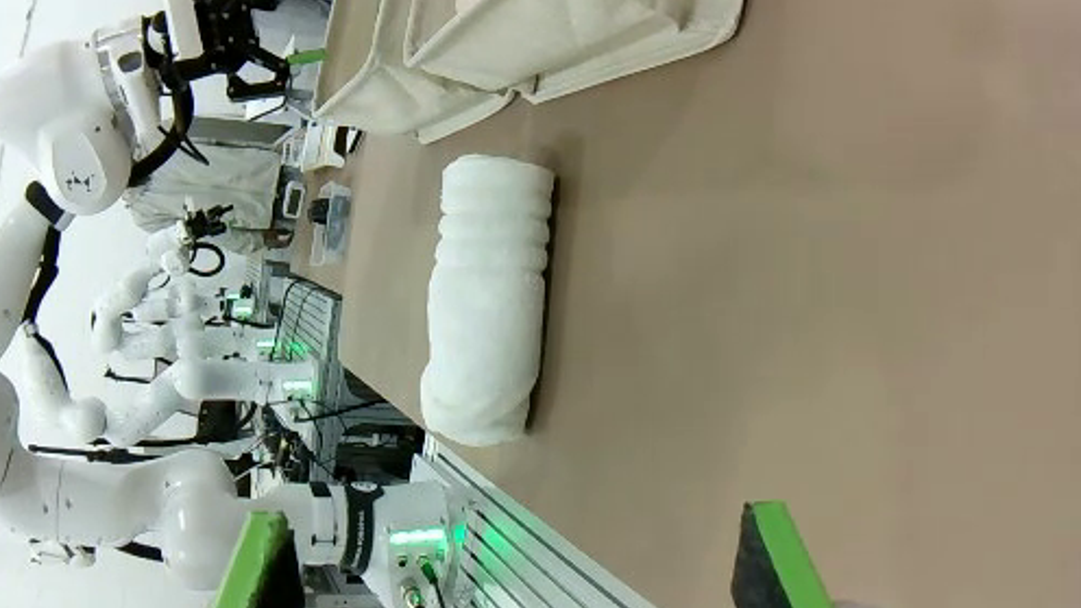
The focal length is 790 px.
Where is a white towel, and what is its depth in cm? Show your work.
Position in the image: (487, 295)
Edge pixels: (476, 446), (497, 155)
Apparent size = √((497 - 476)² + (446 - 155)²) = 292 px
Actual size ≈ 21.2 cm
Distance = focal length × actual size / apparent size = 790 × 21.2 / 292 = 57.4 cm
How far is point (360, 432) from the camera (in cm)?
213.0
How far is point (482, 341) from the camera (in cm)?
55.1
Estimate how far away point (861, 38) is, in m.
0.33
